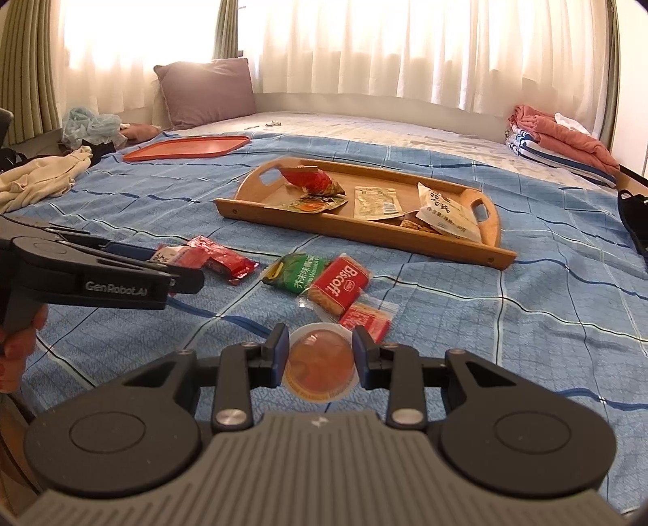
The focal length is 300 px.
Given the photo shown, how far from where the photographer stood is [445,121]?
55.77 inches

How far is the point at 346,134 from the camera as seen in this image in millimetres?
1039

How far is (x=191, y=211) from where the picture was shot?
1.275ft

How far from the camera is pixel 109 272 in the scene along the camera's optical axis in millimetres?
107

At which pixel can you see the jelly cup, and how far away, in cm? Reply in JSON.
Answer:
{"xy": [317, 370], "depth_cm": 12.5}

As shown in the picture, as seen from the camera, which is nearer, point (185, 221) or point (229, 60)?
point (185, 221)

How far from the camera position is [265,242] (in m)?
0.327

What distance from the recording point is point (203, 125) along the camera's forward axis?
135.2 cm

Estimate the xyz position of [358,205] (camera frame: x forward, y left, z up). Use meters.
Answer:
(0.410, -0.052, 0.072)

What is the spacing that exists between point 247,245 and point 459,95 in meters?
1.520

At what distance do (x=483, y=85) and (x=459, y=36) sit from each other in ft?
0.975

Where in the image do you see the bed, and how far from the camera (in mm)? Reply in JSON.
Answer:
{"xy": [527, 324], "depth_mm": 223}

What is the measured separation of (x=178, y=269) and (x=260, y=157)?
0.541 m

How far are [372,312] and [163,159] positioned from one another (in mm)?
711

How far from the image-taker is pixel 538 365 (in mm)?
183

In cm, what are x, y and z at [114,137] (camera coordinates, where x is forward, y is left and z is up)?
(89.1, 78.4, 45.9)

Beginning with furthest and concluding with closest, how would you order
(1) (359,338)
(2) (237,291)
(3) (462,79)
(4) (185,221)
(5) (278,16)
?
(5) (278,16) > (3) (462,79) > (4) (185,221) > (2) (237,291) > (1) (359,338)

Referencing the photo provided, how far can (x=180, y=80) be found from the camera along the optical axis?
3.850 feet

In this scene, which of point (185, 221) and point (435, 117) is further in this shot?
point (435, 117)
